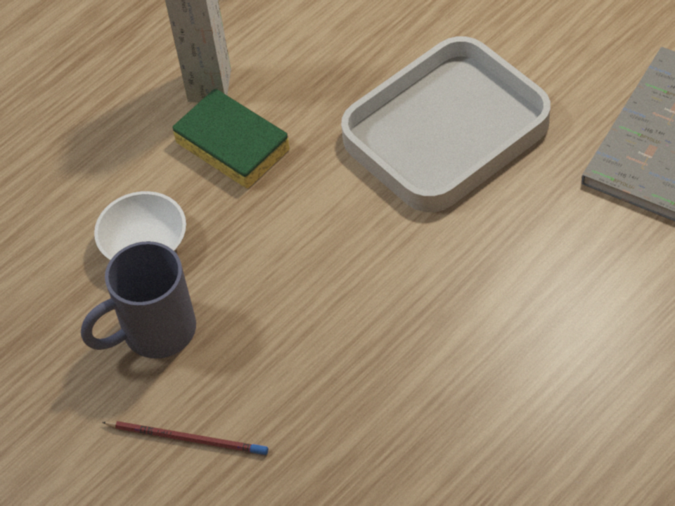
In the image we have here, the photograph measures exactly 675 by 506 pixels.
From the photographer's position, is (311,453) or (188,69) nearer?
(311,453)

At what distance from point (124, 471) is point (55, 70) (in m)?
0.471

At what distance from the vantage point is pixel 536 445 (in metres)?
1.330

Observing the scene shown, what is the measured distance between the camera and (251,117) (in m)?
1.526

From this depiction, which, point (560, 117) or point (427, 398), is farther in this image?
point (560, 117)

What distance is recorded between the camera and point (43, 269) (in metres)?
1.470

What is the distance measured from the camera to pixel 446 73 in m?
1.569

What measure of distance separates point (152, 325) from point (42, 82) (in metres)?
0.366

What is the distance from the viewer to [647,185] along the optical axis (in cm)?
145.8

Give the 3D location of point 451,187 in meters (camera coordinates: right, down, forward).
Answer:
(0.105, -0.060, 1.459)

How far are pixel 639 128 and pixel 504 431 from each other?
343 mm

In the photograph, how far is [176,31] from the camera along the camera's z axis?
149.0cm

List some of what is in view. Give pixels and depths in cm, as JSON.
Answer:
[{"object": "tray", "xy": [446, 123], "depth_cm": 153.3}, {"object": "pencil", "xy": [189, 437], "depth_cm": 134.9}]

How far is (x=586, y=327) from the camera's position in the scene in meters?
1.393

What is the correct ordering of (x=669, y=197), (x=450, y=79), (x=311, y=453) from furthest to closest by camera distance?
(x=450, y=79) → (x=669, y=197) → (x=311, y=453)

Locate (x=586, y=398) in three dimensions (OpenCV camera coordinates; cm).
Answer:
(21.3, 12.5, 135.2)

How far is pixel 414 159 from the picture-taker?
4.955 ft

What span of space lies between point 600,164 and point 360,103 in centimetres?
23.6
